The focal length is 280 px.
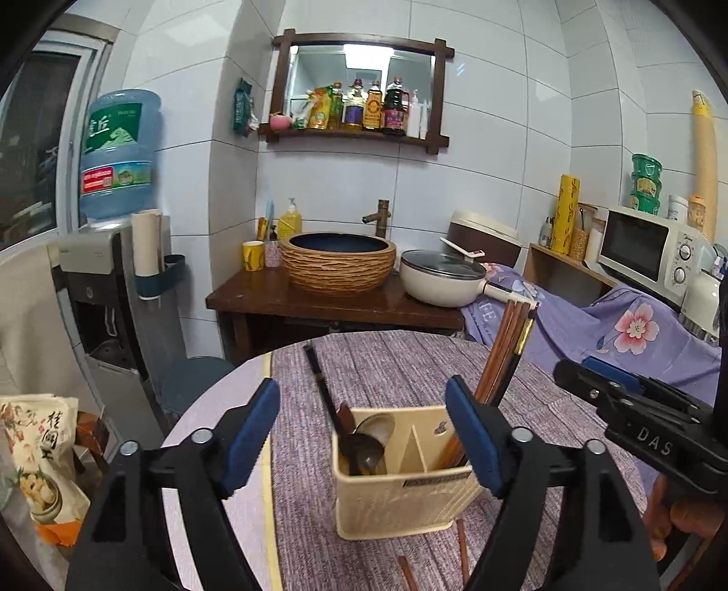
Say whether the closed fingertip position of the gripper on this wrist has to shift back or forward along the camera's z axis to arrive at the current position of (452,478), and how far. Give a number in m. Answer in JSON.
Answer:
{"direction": "forward", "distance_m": 0.043}

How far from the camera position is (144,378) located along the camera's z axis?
2.117 ft

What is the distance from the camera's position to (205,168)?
2.182 feet

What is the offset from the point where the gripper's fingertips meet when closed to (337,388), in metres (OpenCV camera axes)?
(-0.044, 0.105, 0.333)

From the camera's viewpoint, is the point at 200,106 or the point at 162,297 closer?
the point at 200,106

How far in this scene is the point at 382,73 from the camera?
0.88 meters

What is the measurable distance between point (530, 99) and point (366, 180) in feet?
3.06

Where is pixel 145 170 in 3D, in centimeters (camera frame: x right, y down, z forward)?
(-64.3, -40.2, 56.2)

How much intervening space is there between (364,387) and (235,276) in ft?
2.33

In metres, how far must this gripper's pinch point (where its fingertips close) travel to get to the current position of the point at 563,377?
0.13

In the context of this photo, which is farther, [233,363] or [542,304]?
[233,363]

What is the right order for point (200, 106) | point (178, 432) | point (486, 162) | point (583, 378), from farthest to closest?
point (486, 162) > point (200, 106) > point (178, 432) > point (583, 378)

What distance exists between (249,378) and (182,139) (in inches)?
29.81

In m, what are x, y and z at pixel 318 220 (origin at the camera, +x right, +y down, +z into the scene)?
(-0.190, -0.361, 1.131)

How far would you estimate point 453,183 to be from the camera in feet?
3.51

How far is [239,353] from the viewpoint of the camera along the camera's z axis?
34.00 inches

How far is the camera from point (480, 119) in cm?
94.4

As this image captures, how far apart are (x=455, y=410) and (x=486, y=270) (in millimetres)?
851

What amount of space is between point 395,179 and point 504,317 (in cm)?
98.8

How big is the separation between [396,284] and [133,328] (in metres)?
0.88

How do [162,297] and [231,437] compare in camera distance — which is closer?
[231,437]

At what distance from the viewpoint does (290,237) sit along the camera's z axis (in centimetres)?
93.5

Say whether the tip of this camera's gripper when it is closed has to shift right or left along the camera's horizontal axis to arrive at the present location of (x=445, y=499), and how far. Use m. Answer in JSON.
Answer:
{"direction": "right", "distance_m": 0.072}

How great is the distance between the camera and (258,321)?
2.948ft

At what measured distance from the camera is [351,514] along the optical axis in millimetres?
192

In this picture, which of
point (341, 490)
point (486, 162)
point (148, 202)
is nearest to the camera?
point (341, 490)

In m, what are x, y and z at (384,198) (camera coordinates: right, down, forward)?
(0.086, -0.447, 1.098)
